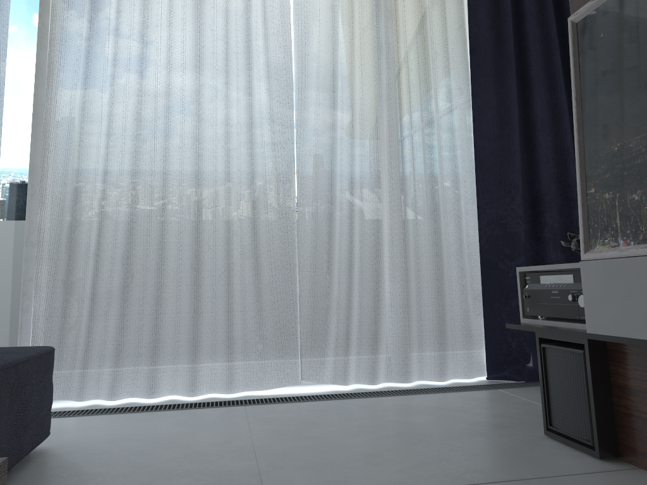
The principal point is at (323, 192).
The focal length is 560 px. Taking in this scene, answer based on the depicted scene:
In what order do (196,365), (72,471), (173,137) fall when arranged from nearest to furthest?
(72,471)
(196,365)
(173,137)

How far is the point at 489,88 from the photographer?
9.44ft

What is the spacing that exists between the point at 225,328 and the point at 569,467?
1.49 meters

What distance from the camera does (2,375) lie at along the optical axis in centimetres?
129

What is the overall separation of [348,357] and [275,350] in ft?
1.09

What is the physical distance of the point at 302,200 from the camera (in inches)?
102

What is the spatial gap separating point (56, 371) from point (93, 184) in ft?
2.61

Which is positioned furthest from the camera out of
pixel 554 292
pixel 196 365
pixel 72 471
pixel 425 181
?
pixel 425 181

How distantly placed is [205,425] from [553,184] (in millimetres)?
2023

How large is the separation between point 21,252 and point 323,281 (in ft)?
4.45

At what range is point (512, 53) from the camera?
2882 millimetres

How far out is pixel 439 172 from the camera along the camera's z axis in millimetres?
2785

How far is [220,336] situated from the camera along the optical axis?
2450 millimetres

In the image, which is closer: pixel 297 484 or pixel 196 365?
pixel 297 484

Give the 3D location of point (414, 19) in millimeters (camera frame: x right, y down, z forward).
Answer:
(466, -892, 2868)

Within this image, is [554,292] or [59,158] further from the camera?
[59,158]

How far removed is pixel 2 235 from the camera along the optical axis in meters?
2.49

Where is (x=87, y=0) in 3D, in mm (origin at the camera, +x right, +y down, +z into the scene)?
(-1108, -904, 2621)

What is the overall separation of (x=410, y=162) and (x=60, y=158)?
1.62m

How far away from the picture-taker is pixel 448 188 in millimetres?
2771

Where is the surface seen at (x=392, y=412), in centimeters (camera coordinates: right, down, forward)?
(25, 80, 202)

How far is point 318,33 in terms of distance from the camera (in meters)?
2.81

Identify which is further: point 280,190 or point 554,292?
point 280,190
